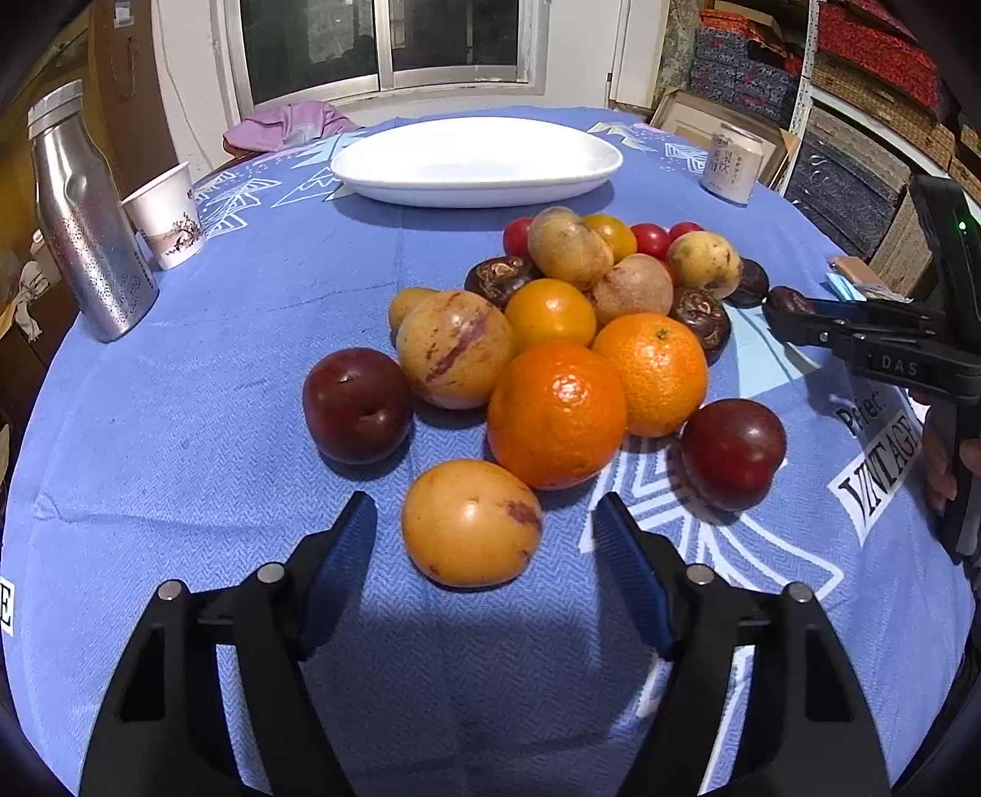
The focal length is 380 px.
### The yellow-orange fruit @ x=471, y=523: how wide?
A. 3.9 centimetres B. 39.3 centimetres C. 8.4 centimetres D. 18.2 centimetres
A

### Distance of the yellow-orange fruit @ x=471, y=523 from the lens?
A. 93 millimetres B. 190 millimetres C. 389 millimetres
A

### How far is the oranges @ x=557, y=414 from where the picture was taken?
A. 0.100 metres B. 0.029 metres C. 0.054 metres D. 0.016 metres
A

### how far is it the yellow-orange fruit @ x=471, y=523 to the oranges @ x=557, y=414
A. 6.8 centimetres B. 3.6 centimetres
B

